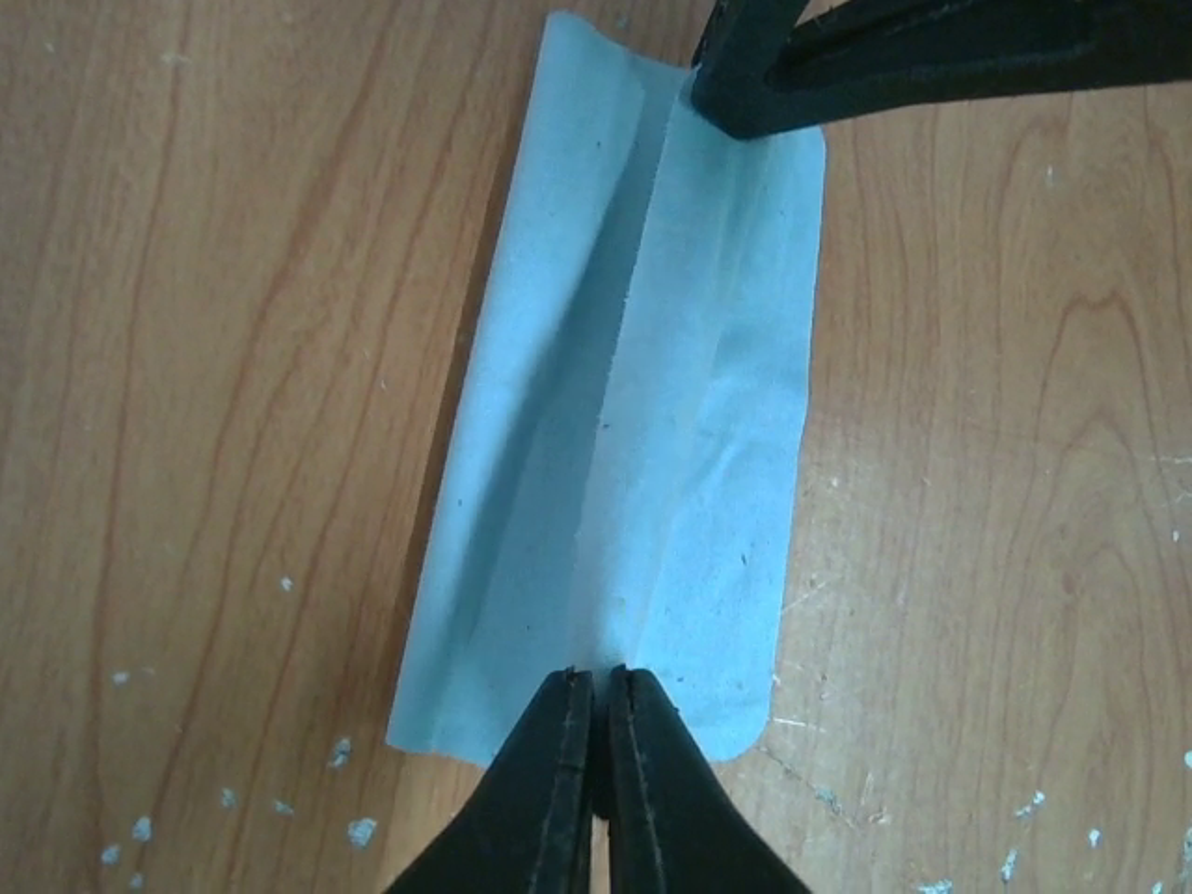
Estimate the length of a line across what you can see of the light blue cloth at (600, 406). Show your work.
Real span ≈ 6.5 cm
Edges: (466, 377), (796, 449)
Span in pixels = √((796 − 466)² + (449 − 377)²) = 338 px
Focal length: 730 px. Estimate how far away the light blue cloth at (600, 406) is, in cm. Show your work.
Distance from the camera = focal length × real span / span in pixels = 730 × 6.5 / 338 = 14.0 cm
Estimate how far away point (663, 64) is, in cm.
14.6
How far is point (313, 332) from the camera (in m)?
0.128
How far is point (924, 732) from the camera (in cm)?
14.5
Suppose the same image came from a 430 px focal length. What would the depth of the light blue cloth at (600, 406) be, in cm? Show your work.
Distance from the camera = focal length × real span / span in pixels = 430 × 6.5 / 338 = 8.3 cm
